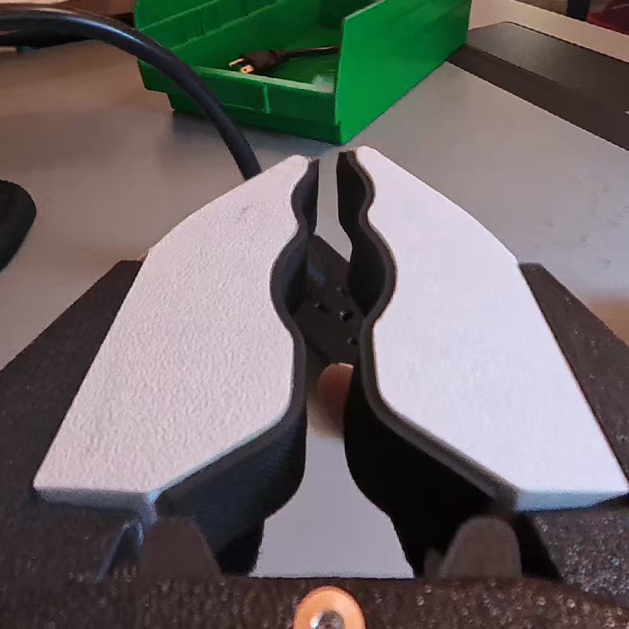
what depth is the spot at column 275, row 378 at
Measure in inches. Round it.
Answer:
3 inches.
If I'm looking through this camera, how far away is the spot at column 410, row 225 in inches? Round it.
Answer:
4 inches.
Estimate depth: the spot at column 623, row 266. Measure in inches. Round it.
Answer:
13 inches.
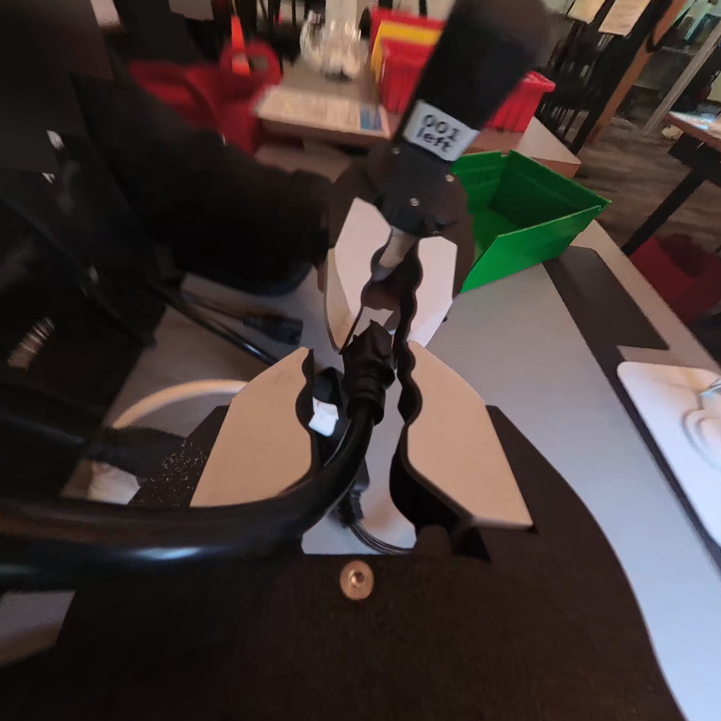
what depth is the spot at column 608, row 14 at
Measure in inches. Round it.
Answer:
74 inches.
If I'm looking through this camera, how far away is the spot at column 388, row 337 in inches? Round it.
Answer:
6 inches.
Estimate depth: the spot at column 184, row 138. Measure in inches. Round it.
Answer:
13 inches.
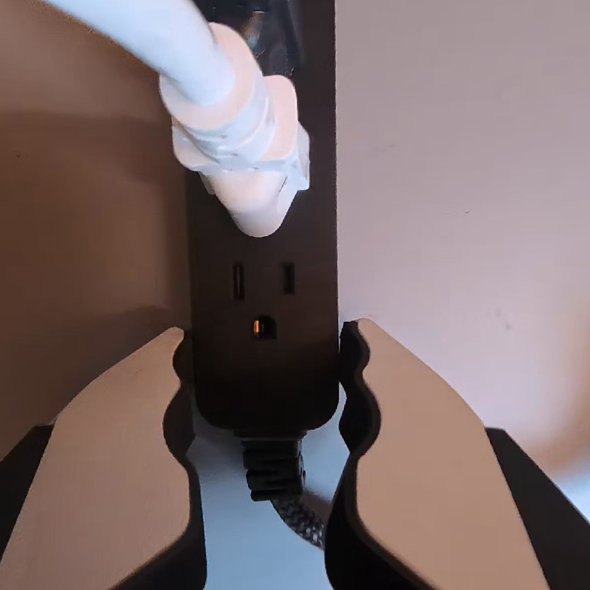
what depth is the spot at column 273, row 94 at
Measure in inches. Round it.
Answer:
4 inches.
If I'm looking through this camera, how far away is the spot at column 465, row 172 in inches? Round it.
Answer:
6 inches.
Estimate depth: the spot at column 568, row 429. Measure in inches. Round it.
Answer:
6 inches.
